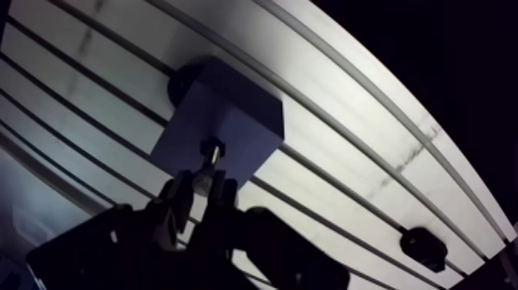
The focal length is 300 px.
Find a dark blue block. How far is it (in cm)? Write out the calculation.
Location: (229, 111)
Edges: (176, 110), (278, 146)
Size in the image = √((278 - 176)² + (146 - 110)²) = 108 px
True size ≈ 7.7 cm
Distance from the camera = focal length · true size / size in the image = 300 · 7.7 / 108 = 21.4 cm
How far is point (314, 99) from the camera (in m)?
0.262
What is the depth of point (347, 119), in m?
0.270
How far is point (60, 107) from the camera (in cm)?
28.1
